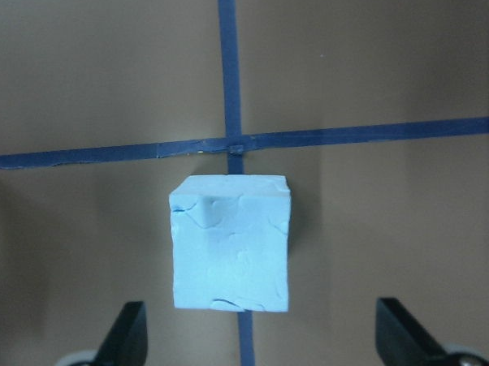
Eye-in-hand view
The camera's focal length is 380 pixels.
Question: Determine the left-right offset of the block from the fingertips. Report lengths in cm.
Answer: left by 1.2 cm

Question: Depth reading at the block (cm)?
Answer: 18.2 cm

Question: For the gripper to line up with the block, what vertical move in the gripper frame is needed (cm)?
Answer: up by 3.2 cm

